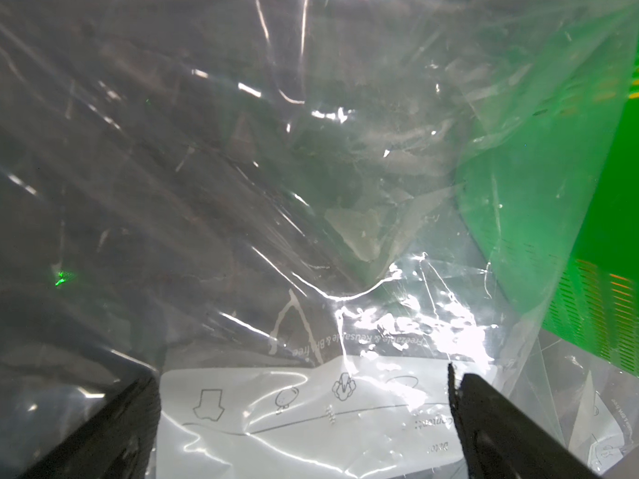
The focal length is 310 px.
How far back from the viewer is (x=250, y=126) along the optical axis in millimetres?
101

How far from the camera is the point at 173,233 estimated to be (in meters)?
0.093

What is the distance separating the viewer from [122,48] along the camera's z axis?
0.075 metres

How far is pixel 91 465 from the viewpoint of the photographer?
0.230ft

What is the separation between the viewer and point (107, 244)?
0.082 metres

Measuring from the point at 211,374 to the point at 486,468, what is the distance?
86 mm

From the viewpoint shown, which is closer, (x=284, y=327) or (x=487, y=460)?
(x=487, y=460)

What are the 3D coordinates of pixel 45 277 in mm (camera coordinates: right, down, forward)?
(-69, 9, 75)

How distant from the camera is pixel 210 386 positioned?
0.110 m

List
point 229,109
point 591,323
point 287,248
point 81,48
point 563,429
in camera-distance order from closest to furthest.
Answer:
point 81,48, point 229,109, point 287,248, point 591,323, point 563,429

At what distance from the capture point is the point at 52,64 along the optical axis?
0.223 ft

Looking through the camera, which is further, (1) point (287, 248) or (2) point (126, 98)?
(1) point (287, 248)

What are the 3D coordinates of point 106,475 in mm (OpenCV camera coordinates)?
(-56, 58, 82)

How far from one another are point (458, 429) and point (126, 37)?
0.146m

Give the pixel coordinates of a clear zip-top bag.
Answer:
[296,422]

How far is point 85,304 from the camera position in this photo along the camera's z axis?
0.082 m

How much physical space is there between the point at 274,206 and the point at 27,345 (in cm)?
7.7

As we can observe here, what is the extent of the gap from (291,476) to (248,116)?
0.139 m
